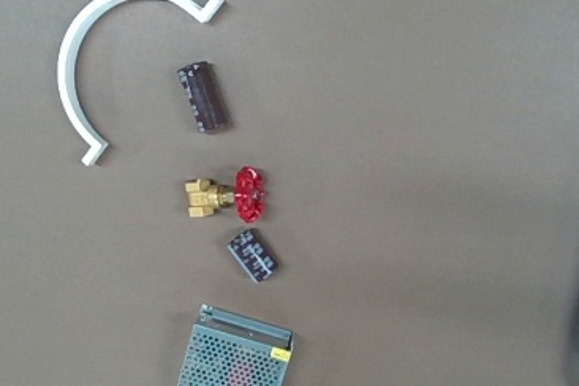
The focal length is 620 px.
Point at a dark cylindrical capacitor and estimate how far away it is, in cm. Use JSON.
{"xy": [200, 84], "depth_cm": 56.1}
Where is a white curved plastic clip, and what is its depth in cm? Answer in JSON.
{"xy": [97, 7], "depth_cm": 55.6}
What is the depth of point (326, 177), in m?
0.598
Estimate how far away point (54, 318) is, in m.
0.638
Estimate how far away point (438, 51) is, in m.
0.570
